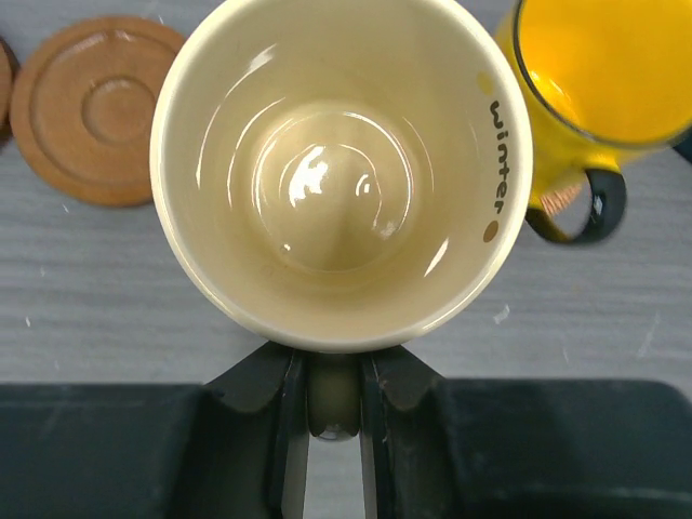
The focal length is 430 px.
Q: Please report the distance between the lens and the pale cream-yellow cup at x=342, y=162. (in cm) Just the number.
A: 13.5
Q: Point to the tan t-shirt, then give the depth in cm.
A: not in view
